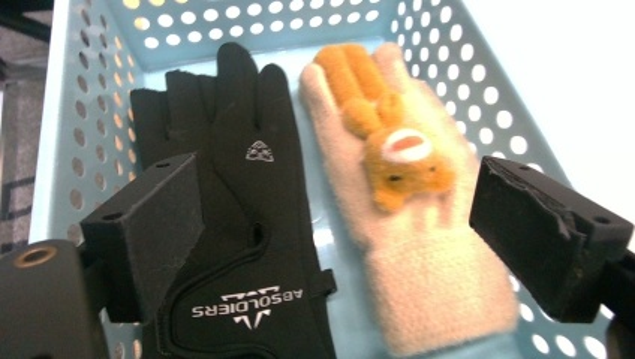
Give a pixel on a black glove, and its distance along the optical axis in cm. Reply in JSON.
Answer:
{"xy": [231, 217], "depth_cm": 16.3}

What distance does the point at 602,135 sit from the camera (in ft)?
0.82

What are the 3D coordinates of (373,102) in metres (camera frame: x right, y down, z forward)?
(0.033, -0.046, 0.195)

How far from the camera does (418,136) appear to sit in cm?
15.8

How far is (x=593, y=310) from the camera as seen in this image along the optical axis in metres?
0.07

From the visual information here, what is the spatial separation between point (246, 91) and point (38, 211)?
12.0 centimetres

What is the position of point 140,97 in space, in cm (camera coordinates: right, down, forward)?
(-10.7, -5.0, 19.5)

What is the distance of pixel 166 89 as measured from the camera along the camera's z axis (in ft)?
0.64

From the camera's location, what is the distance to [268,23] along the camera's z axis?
9.33 inches

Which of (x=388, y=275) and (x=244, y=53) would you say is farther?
(x=244, y=53)

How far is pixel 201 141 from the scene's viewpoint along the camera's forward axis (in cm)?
18.1

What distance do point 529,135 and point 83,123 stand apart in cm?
21.0

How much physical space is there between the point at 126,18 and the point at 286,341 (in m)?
0.22

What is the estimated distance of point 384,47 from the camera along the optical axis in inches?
8.99

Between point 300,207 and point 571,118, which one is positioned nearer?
point 300,207

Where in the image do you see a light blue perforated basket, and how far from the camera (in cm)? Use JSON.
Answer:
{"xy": [494, 83], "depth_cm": 16.6}

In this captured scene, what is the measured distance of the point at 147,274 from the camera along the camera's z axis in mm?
72

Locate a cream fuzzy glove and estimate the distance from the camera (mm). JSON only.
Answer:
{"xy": [418, 253], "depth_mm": 158}

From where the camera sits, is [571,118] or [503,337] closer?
[503,337]

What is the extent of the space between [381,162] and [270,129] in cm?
7.0
